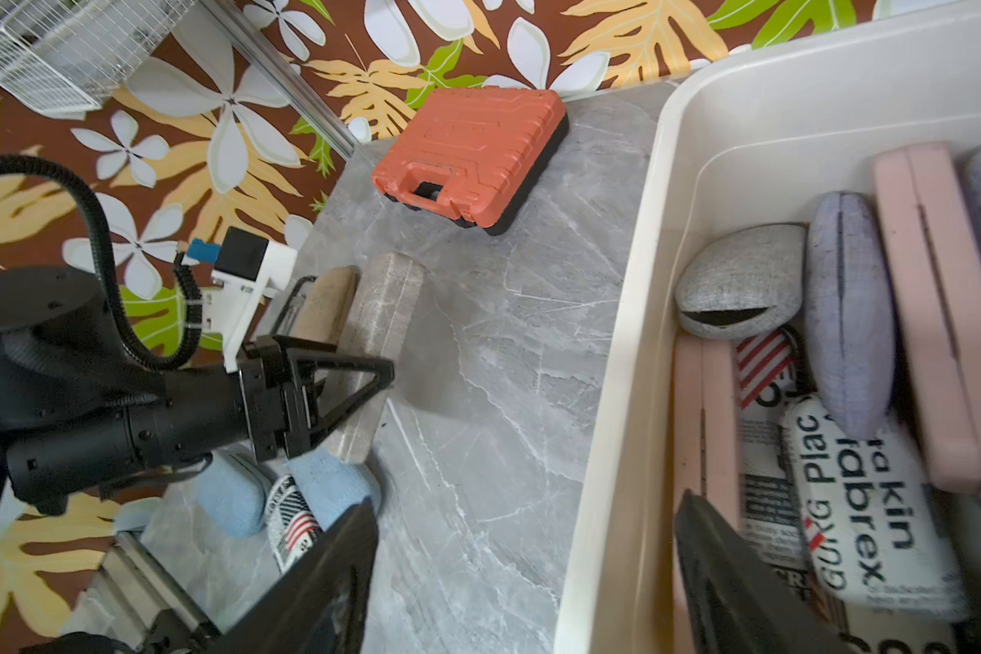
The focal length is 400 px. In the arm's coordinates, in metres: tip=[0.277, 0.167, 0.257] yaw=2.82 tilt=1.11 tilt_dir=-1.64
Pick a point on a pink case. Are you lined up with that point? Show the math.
Pink case: at (976, 432)
Where the gripper would land if lowered vertically: (601, 548)
Offset right in the picture ≈ 0.142 m
Offset up in the picture ≈ 0.039 m
Picture right, in the arm's axes = (cos(yaw), sin(yaw)) = (cos(2.82), sin(2.82)) = (-0.949, 0.316)
Picture up, in the arm's axes = (-sin(yaw), cos(yaw)) = (-0.316, -0.949)
Move = offset right * picture right + offset up * picture up = 0.142 * (-0.949, 0.316) + 0.039 * (-0.316, -0.949) = (-0.147, 0.008) m
Goal = tip + move = (0.277, 0.167) + (-0.147, 0.008) = (0.130, 0.175) m
Distance to move = sqrt((-0.147)^2 + 0.008^2) = 0.147 m
Lined up (within 0.02 m)? 0.147 >= 0.02, so no
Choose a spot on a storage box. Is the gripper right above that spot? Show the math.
Storage box: at (776, 126)
Where the gripper would land if lowered vertically: (601, 548)
Offset right in the picture ≈ 0.124 m
Offset up in the picture ≈ 0.208 m
Picture right, in the arm's axes = (cos(yaw), sin(yaw)) = (cos(2.82), sin(2.82)) = (-0.949, 0.316)
Picture up, in the arm's axes = (-sin(yaw), cos(yaw)) = (-0.316, -0.949)
Move = offset right * picture right + offset up * picture up = 0.124 * (-0.949, 0.316) + 0.208 * (-0.316, -0.949) = (-0.183, -0.158) m
Goal = tip + move = (0.277, 0.167) + (-0.183, -0.158) = (0.094, 0.009) m
Distance to move = sqrt((-0.183)^2 + (-0.158)^2) = 0.242 m
Lined up (within 0.02 m)? 0.242 >= 0.02, so no
